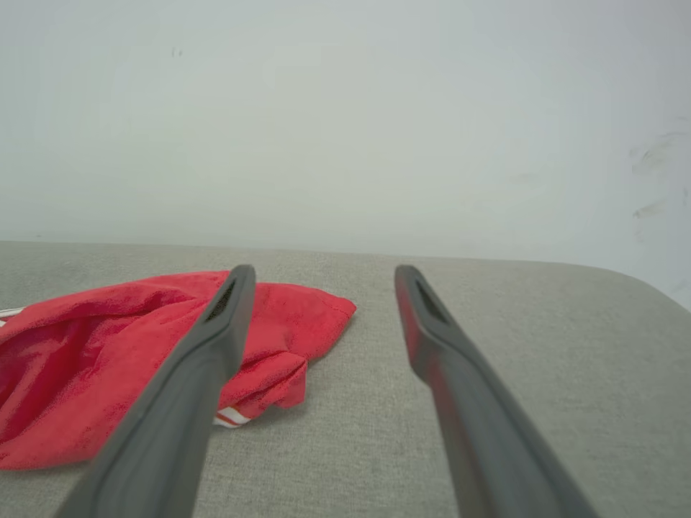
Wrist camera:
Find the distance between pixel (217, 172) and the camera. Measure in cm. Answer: 59.0
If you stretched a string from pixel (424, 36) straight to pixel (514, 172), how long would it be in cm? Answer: 24.8
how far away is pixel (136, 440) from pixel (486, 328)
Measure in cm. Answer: 31.5
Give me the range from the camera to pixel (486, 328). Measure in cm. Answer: 32.6
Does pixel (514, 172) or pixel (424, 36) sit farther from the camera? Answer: pixel (514, 172)
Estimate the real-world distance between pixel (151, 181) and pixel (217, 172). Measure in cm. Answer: 12.8
